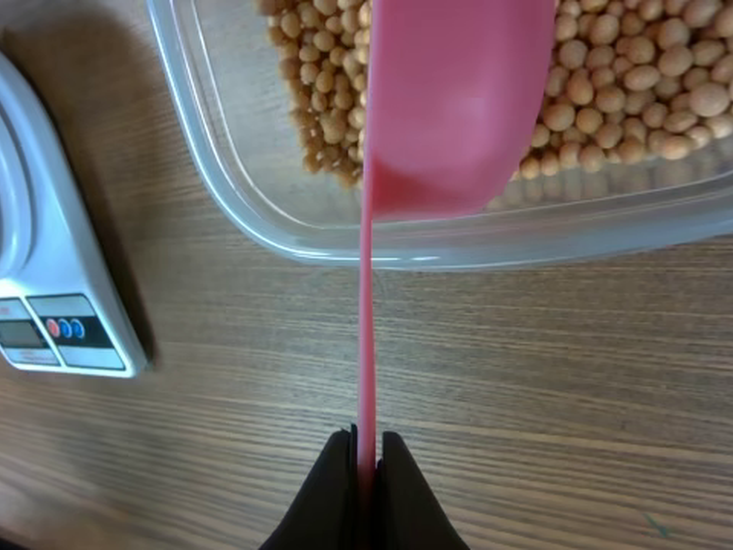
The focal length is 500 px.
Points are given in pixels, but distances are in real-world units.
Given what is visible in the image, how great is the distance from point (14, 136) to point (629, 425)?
0.321 metres

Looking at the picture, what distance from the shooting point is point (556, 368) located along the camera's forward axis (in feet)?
0.637

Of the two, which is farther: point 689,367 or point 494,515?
point 494,515

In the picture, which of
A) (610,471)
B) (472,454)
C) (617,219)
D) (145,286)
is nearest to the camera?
(617,219)

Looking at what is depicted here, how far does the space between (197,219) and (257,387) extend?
98mm

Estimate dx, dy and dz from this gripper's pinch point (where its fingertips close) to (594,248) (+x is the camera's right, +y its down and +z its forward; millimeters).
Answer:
(50, -41, 13)

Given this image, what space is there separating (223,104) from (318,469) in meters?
0.189

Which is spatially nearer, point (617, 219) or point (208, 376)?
point (617, 219)

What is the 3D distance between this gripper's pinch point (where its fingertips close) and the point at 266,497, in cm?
24.9

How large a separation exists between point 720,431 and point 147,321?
0.292 m

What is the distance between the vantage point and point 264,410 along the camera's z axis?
0.282 metres

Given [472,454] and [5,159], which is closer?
[472,454]

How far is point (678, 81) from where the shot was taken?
0.116m

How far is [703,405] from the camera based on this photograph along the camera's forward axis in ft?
0.571

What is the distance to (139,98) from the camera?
243mm

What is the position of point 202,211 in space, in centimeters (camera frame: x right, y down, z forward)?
(-8.3, -3.2, 25.1)

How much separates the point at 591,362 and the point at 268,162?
158 mm

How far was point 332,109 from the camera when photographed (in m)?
0.160

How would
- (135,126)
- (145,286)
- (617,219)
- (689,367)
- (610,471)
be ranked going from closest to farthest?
(617,219) < (689,367) < (610,471) < (135,126) < (145,286)

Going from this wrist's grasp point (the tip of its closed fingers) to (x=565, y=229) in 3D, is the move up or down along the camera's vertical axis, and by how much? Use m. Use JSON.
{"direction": "up", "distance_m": 0.045}

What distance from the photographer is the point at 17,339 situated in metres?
0.349

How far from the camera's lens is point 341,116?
0.159m

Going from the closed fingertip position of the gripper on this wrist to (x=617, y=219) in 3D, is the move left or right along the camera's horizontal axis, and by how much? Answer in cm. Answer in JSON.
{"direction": "right", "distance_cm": 5.3}

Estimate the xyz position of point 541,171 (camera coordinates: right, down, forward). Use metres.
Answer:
(0.048, -0.028, 0.136)

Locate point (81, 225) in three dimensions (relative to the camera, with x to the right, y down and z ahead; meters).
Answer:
(-0.160, -0.028, 0.277)

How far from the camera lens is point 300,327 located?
0.813 feet

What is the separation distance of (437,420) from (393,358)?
0.036 m
